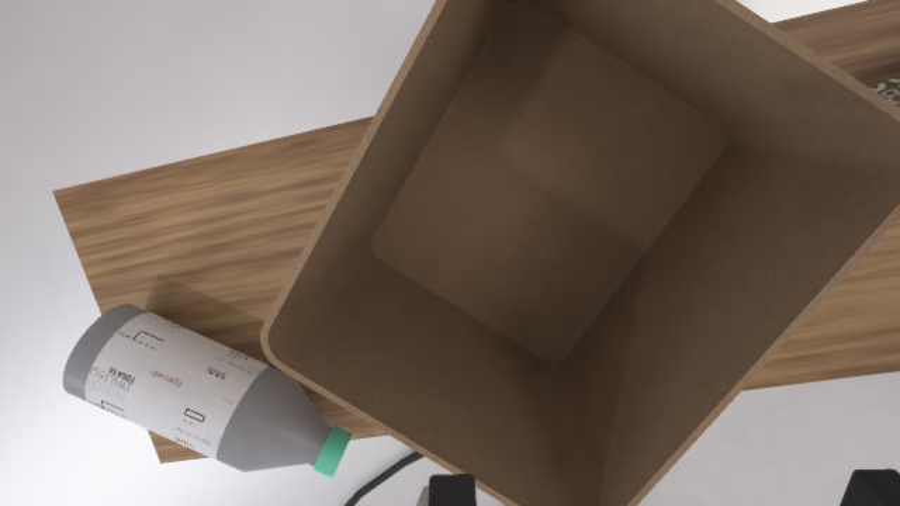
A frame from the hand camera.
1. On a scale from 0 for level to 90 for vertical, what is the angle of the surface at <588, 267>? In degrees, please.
0 degrees
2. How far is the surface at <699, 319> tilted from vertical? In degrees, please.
0 degrees
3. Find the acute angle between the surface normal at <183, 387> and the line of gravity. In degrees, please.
38 degrees
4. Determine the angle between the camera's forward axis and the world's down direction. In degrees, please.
16 degrees
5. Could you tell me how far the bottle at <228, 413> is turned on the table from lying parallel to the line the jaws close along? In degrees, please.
24 degrees
